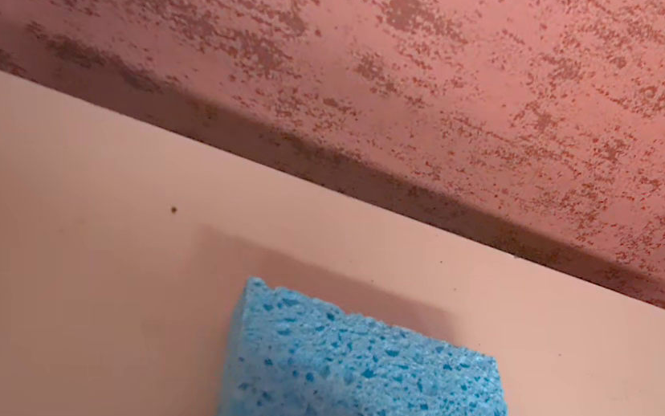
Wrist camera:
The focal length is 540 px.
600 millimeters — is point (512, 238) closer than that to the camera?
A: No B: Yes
B

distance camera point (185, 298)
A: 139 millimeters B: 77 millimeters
A

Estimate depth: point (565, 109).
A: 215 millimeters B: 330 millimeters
B

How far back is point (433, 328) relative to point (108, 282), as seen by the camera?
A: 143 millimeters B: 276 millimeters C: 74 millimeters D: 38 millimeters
D

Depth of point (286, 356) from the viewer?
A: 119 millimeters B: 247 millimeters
A

